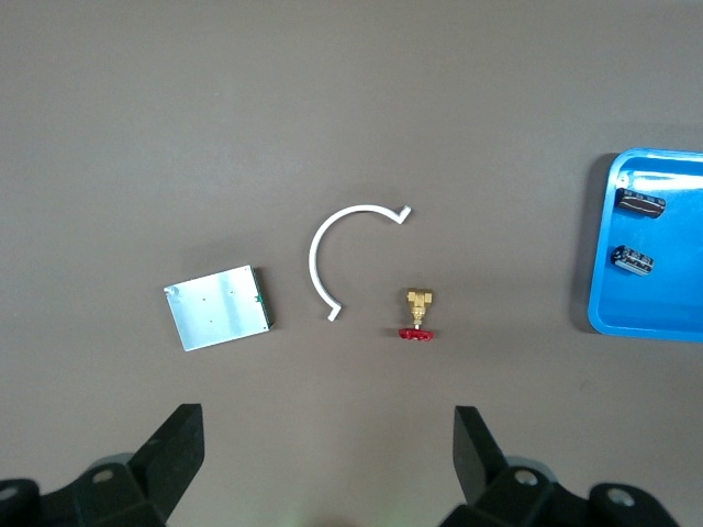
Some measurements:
Operator: Could you estimate how far the capacitors @ (642, 202) is from the camera? Tell me briefly.
Robot: About 23.1 inches from the camera.
Operator: From where this photo was taken, how far away is the spot at pixel (311, 343)? Tell me briefly.
Robot: The depth is 25.6 inches.
Operator: What distance is the spot at pixel (653, 208) from the camera at? Tell me briefly.
Robot: I'd say 23.1 inches.
Operator: How far away does the spot at pixel (126, 145) sit from the point where this was shot? Tell me briefly.
Robot: 24.3 inches or so.
Operator: How far does the camera sit from the spot at pixel (476, 363)? Tell me briefly.
Robot: Close to 25.6 inches.
Operator: How far off is the spot at pixel (200, 446) from whoever took this picture? Tell me briefly.
Robot: It's roughly 6.0 inches from the lens.
Operator: Could you estimate how far the spot at pixel (540, 317) is from the camera? Tell me briefly.
Robot: Its depth is about 25.2 inches.
